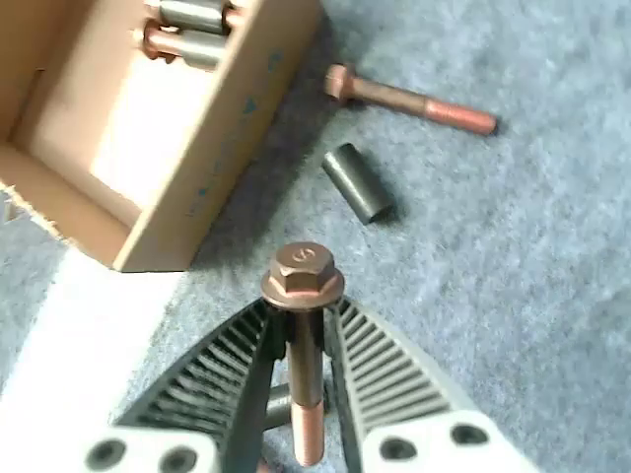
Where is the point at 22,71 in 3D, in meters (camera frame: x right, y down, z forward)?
(-0.171, -0.097, 0.259)

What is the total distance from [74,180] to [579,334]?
0.269 meters

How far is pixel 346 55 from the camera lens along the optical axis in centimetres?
21.7

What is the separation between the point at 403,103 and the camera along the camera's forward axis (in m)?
0.201

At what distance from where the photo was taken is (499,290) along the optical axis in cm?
19.2

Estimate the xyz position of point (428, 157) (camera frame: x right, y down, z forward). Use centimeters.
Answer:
(5.2, -3.6, 20.4)

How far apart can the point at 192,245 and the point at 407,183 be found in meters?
0.112

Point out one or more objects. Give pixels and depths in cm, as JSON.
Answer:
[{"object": "black sleeve", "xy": [358, 182], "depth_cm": 19.9}, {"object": "copper bolt", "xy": [303, 280], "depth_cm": 11.0}, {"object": "cardboard box", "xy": [227, 148], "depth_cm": 20.7}]

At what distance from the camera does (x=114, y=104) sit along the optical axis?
0.254m

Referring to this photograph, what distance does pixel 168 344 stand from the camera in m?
0.236

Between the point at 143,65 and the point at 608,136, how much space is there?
23.3 centimetres

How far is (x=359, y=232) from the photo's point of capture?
21.1 centimetres

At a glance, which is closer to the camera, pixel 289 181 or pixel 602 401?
pixel 602 401

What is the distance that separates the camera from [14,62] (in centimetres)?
25.3

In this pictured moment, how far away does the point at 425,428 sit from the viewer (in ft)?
0.250

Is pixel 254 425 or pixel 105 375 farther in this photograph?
pixel 105 375

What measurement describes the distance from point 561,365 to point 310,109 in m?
0.160

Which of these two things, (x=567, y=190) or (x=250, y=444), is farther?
(x=567, y=190)
